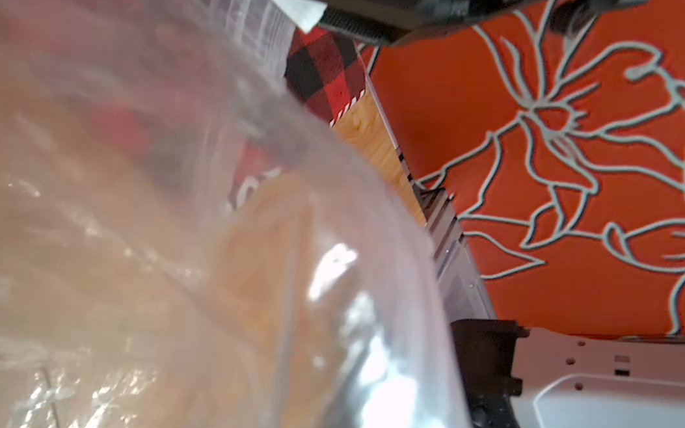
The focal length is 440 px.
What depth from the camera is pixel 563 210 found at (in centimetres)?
63.5

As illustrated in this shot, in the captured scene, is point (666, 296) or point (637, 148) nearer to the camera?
point (637, 148)

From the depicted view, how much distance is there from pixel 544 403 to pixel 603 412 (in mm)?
36

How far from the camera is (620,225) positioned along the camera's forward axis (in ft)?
2.024

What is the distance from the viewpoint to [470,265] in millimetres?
713

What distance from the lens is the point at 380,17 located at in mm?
159

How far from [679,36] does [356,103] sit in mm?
307

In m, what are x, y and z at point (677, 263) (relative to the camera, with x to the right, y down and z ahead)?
(0.398, 0.062, 0.610)

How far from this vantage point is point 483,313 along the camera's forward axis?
2.364ft

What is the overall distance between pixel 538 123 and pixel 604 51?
89 mm

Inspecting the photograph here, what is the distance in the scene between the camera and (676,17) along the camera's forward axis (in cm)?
50.5

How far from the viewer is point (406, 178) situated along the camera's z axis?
0.593 metres

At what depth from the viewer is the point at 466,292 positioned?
682 millimetres

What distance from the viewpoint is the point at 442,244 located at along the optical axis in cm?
65.2

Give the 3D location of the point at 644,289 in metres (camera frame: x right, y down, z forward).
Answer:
(0.384, 0.098, 0.641)

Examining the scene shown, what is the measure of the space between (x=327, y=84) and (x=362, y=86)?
67 mm

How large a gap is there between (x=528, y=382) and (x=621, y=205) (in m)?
0.339

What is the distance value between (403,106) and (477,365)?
379 millimetres

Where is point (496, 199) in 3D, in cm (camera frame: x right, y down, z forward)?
(20.6, -1.4, 66.7)
